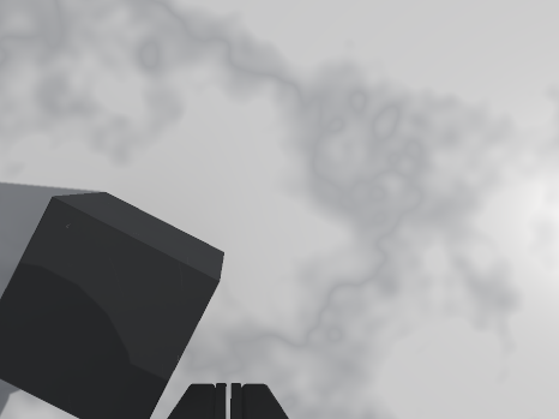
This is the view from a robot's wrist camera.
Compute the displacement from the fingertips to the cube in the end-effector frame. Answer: Left: 24 mm, up: 23 mm, back: 11 mm
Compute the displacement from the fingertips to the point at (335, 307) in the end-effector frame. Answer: Right: 28 mm, up: 12 mm, forward: 23 mm
